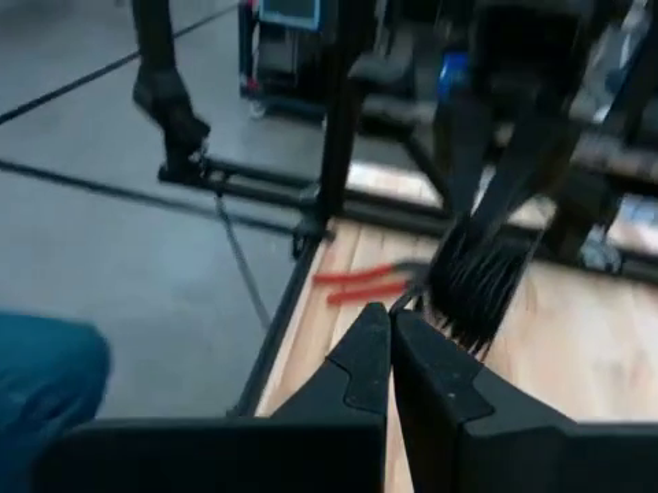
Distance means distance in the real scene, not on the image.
Question: Distance between the spot at (594, 259) and the spot at (193, 62) please
Answer: 3.152 meters

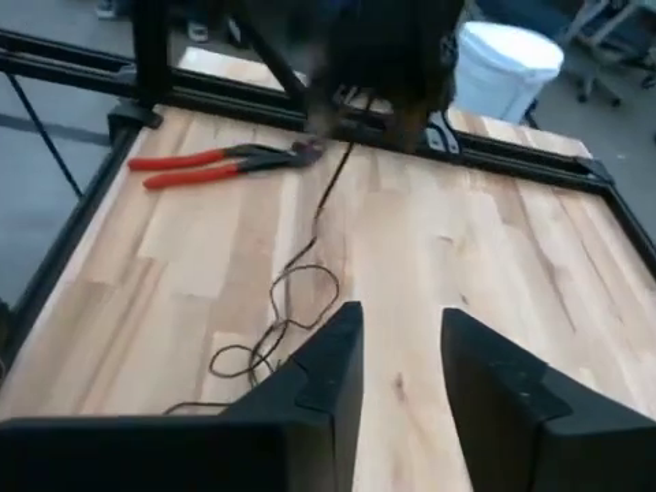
Question: Distance between the spot at (77, 395) and the spot at (507, 156) please
Answer: 0.675 meters

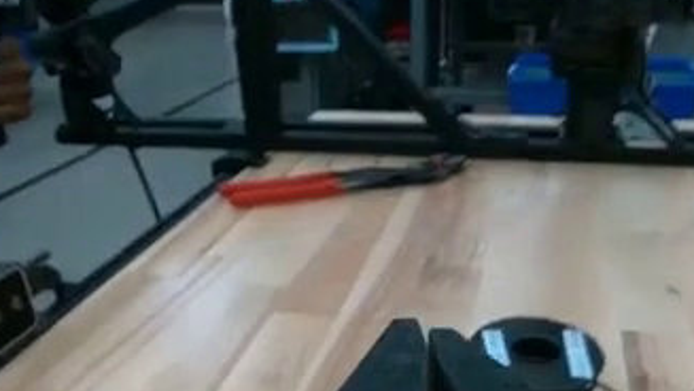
Question: Distance between the spot at (508, 41) and the spot at (525, 64) please
Answer: 1.248 meters

